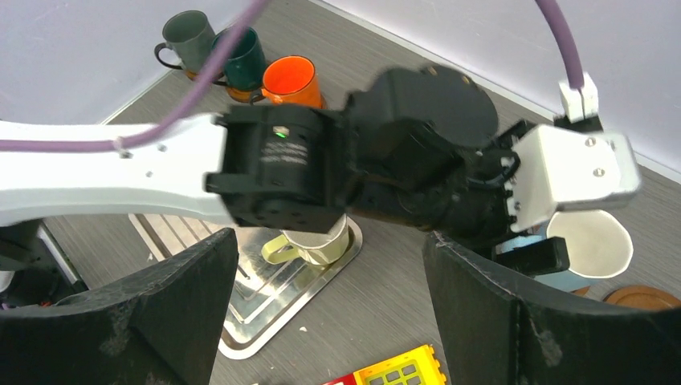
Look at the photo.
> How far are you from the metal tray @ (275,288)? Measure from the fingertips.
Estimated at 38.6 cm.
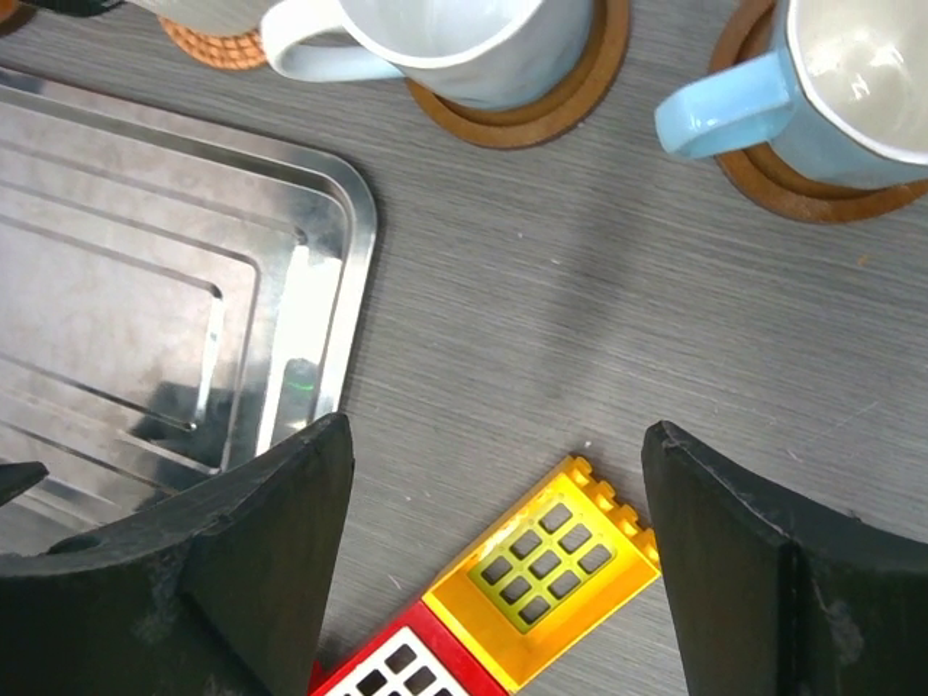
> How far are you from the metal tray @ (138,247)? Measure from the fingertips.
Estimated at 30.3 cm.
